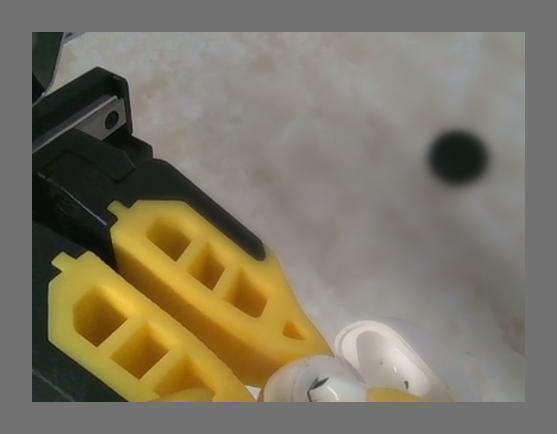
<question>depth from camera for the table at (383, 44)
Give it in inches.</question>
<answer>The depth is 18.9 in.</answer>
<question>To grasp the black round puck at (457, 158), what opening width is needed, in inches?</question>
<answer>About 2.0 in.</answer>
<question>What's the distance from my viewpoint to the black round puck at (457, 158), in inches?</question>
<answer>The black round puck at (457, 158) sits about 15.8 in away.</answer>
